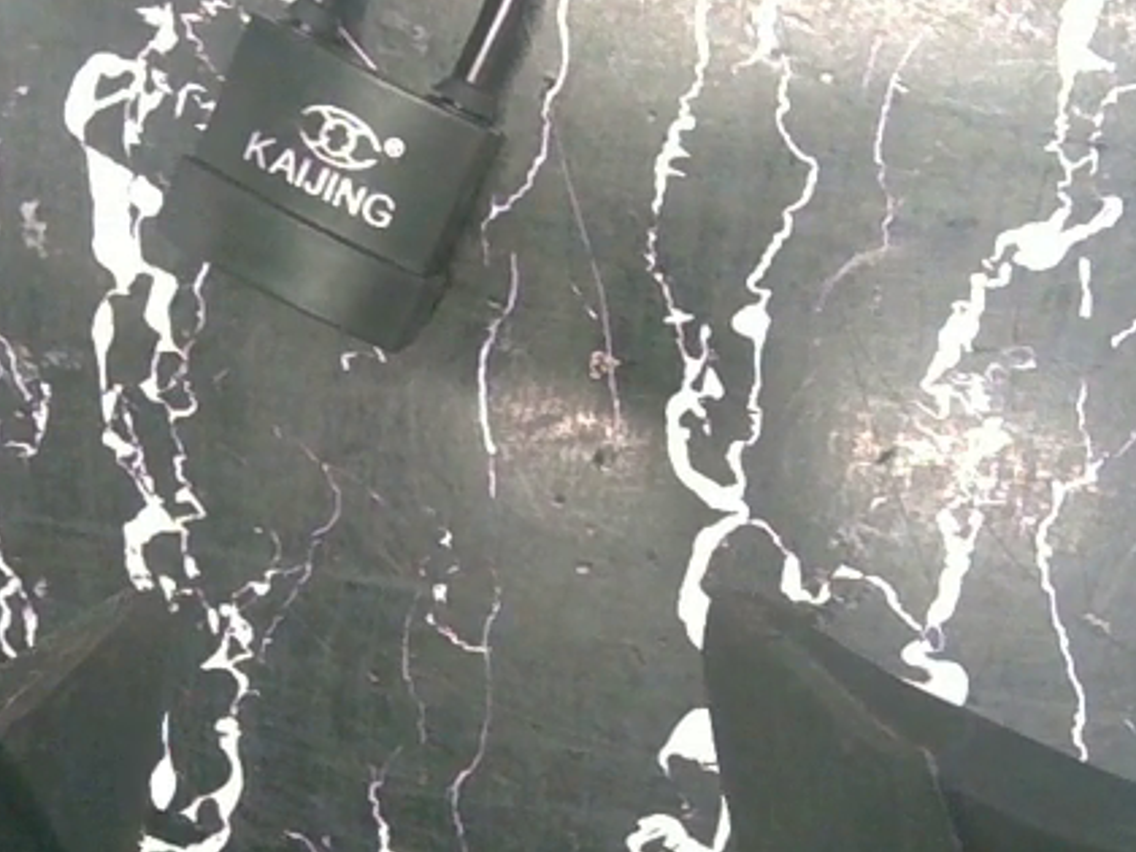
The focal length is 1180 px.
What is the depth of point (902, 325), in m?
0.237
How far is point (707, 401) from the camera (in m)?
0.249
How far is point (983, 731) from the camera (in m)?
0.094
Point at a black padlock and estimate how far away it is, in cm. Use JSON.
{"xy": [325, 187], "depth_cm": 22.5}
